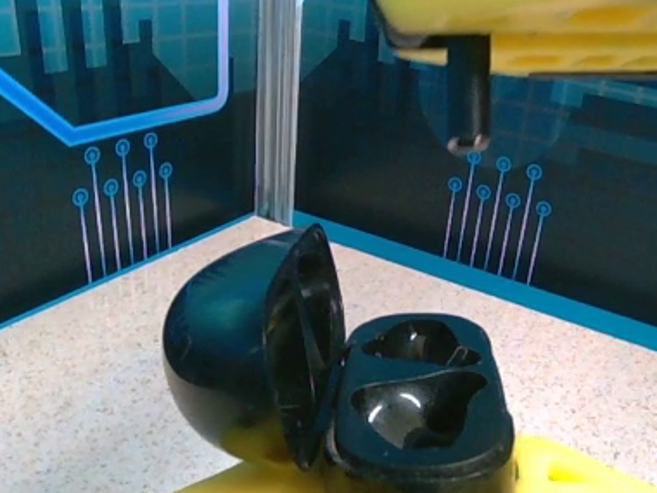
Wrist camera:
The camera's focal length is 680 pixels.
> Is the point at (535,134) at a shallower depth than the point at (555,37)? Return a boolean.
false
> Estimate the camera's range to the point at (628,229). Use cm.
68
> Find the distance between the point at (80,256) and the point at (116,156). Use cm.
11
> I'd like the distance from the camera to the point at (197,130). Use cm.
80
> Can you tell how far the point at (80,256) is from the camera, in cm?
72
